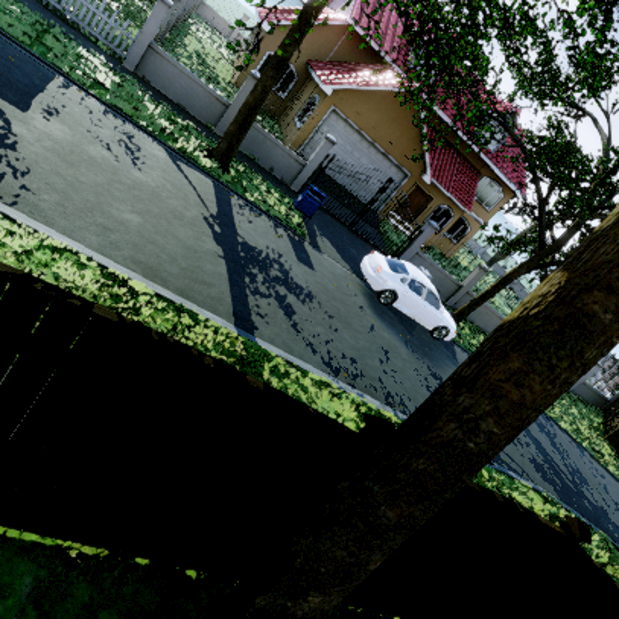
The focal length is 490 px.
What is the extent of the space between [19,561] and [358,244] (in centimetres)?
1711

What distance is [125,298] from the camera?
778cm

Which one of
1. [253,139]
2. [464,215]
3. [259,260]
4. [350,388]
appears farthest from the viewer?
[464,215]

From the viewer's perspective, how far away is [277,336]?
10158mm

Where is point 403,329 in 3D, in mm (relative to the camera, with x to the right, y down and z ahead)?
(3202, 677, 16134)

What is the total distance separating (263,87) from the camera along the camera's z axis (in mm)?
14539

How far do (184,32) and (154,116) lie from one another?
666 inches

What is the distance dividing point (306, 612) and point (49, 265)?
6.17 metres

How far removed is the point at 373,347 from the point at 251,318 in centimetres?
437

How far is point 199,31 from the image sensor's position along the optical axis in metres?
32.1

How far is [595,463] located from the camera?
20.3 m

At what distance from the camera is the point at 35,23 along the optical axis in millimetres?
14038

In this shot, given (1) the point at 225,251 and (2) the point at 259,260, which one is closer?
(1) the point at 225,251

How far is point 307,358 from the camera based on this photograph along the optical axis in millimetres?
10355

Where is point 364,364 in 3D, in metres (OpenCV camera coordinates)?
(1.39, 1.37, 11.96)

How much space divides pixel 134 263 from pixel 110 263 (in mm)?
501

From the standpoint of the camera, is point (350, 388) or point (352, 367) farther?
point (352, 367)

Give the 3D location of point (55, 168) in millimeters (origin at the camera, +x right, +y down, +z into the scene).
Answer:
(-4623, -2581, 9399)

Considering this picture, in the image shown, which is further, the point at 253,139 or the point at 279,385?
the point at 253,139

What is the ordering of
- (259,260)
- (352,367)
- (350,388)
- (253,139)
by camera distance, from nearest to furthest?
(350,388) < (352,367) < (259,260) < (253,139)

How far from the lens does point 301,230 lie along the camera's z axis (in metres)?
16.6

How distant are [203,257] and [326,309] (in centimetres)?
375

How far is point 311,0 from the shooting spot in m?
13.5
